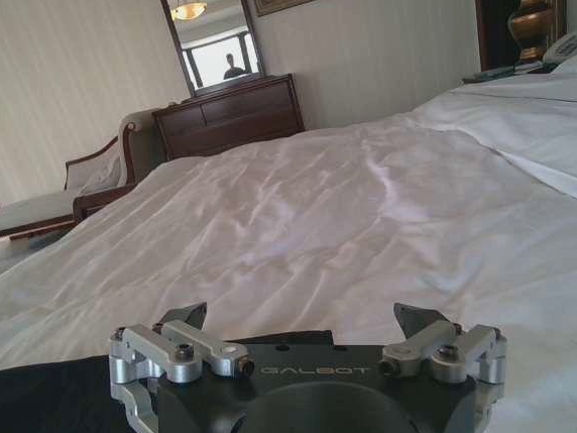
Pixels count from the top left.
Input: Range to the shirt seen at (x=35, y=410)?
Output: ~0.37 meters
Input: Find the distance between the surface at (x=51, y=171) and the camera.
Output: ~3.86 meters
Input: How distant is the shirt seen at (x=35, y=410) from the surface at (x=115, y=307)?
Output: ~0.20 meters
Input: How much distance separates the camera from the surface at (x=177, y=52)?
Output: ~3.44 meters
Input: Compute the depth of the surface at (x=115, y=307) in camera coordinates.
Output: ~0.57 meters
Input: Could you work out the distance between the surface at (x=404, y=252) and the surface at (x=177, y=52)?
Output: ~3.46 meters
Input: Tell me the distance between the surface at (x=181, y=227) and the surface at (x=51, y=171).
Output: ~3.71 meters
